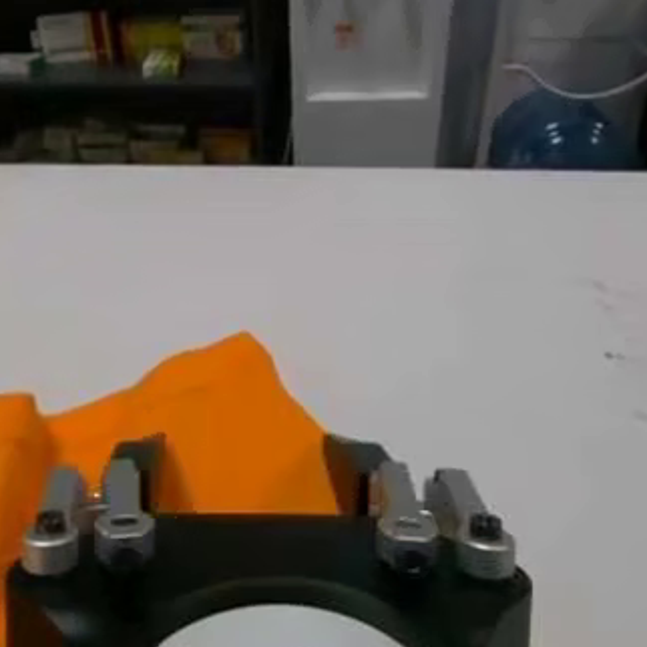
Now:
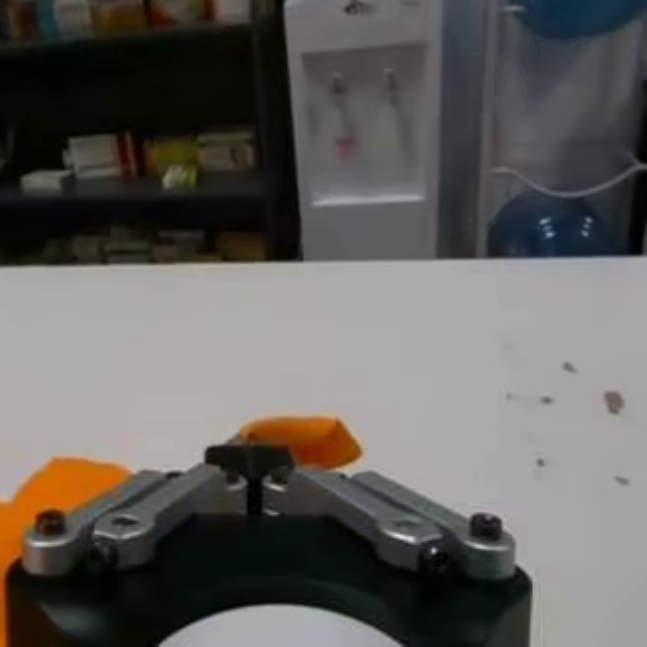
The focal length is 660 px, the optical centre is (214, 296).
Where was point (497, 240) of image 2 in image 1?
[499, 145]
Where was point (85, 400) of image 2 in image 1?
[57, 348]
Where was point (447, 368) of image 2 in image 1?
[526, 318]
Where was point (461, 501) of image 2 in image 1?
[570, 513]
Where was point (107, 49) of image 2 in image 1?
out of view
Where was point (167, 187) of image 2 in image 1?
[147, 75]
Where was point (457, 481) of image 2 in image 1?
[560, 482]
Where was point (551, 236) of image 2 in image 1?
[557, 142]
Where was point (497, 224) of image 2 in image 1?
[500, 127]
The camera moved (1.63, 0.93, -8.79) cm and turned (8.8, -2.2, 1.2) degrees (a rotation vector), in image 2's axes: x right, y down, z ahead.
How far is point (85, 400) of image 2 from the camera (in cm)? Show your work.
In image 1: (57, 348)
Lens distortion: small
Corrected for the turn = (57, 348) rotated by (-8.8, 2.2, -1.2) degrees = (82, 454)
Parallax in y = 454 − 400 = 54 px
Pixels from centre = 454 − 296 = 158 px
Depth = (focal length × move down − pixels from centre × move ahead) / parallax = (660 × 0.93 − 158 × (-8.79)) / 54 = (613.8 − (-1388.82)) / 54 = 2002.62 / 54 = 37.1 cm
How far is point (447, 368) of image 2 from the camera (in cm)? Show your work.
In image 1: (526, 318)
Lens distortion: small
Corrected for the turn = (526, 318) rotated by (-8.8, 2.2, -1.2) degrees = (565, 415)
Parallax in x = 565 − 447 = 118 px
Pixels from centre = 565 − 214 = 351 px
Depth = (focal length × move right − pixels from centre × move ahead) / parallax = (660 × 1.63 − 351 × (-8.79)) / 118 = (1075.8 − (-3085.29)) / 118 = 4161.09 / 118 = 35.3 cm
